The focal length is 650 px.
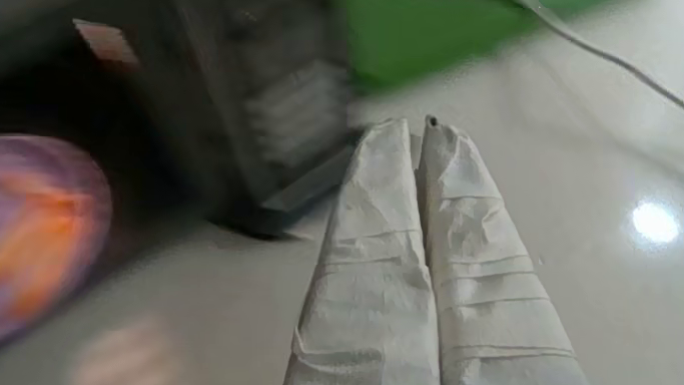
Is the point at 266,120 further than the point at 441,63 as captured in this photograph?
No

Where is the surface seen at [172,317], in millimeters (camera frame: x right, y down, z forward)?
(-143, 106, 552)

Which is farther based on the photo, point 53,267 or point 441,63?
point 441,63

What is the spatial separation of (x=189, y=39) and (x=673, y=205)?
0.446 m

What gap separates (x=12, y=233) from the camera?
52.8cm

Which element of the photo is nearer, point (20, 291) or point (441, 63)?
point (20, 291)

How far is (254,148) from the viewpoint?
0.458m

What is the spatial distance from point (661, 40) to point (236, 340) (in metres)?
0.531

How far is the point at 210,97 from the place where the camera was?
0.404 meters

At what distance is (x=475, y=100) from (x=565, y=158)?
109 millimetres

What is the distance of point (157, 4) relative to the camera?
365 mm

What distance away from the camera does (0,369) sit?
0.543 metres

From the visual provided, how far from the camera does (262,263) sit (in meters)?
0.571

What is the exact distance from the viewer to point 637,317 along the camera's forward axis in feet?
1.705

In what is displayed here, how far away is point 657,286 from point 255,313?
33.6 cm

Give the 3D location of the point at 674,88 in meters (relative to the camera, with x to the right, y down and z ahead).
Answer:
(0.334, -0.104, 0.637)

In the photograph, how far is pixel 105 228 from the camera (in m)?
0.537

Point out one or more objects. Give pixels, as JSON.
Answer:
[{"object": "white cable", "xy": [607, 56]}]
